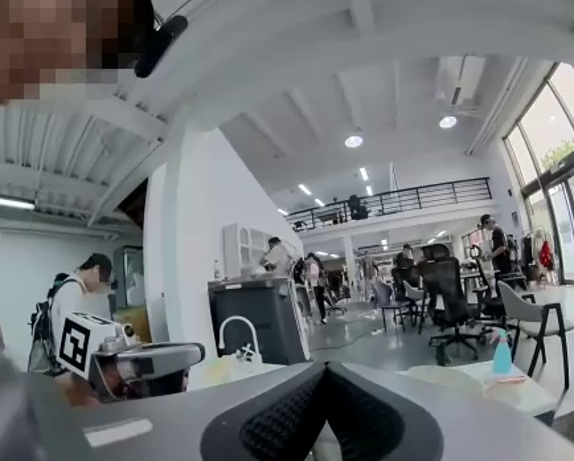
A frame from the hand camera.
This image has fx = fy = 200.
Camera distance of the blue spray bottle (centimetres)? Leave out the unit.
41

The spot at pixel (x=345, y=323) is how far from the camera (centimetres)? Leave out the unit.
358

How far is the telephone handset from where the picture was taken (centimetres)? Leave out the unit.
not in the image

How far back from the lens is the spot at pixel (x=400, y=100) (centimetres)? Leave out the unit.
492

